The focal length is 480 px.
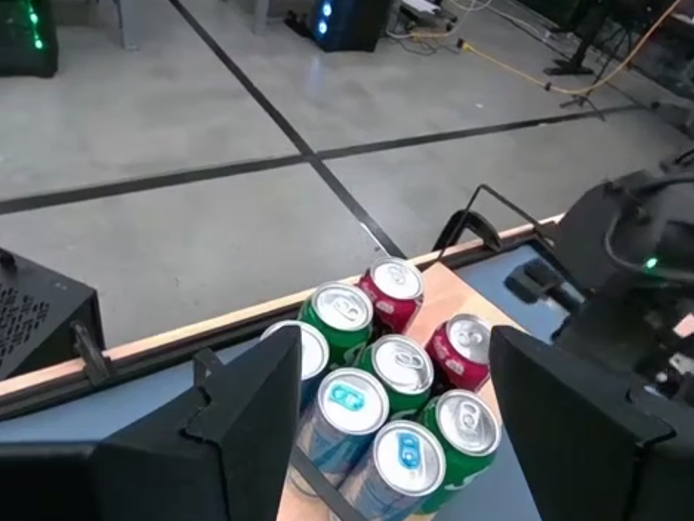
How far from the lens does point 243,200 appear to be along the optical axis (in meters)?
1.966

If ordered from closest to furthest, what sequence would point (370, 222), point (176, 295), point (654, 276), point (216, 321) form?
1. point (654, 276)
2. point (216, 321)
3. point (176, 295)
4. point (370, 222)

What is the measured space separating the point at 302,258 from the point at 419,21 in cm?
267.0

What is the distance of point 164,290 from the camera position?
156.6cm

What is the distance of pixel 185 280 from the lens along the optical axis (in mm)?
1616

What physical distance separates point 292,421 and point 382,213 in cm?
204.4

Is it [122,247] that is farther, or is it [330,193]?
[330,193]

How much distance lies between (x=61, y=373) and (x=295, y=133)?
6.799 ft

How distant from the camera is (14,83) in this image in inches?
84.40

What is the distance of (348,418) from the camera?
33.4 cm

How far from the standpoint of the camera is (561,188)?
8.721 ft

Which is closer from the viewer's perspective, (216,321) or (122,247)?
(216,321)

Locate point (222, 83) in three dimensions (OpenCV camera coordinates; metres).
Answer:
(-0.664, -0.946, 2.567)

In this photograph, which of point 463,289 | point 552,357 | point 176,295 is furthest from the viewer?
point 176,295

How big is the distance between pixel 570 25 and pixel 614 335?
4565mm

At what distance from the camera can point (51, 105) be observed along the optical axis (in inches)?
82.64

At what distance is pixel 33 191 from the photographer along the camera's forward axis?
172.9cm

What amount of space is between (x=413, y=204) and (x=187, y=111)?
3.856 feet

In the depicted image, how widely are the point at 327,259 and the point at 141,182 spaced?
79.9 cm

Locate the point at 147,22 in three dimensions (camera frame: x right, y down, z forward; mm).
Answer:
(-1185, -1411, 2842)

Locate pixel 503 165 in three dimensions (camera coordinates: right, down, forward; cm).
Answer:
(88.4, -53.7, 268.7)

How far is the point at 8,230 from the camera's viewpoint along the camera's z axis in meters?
1.590

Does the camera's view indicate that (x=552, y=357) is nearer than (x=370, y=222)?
Yes
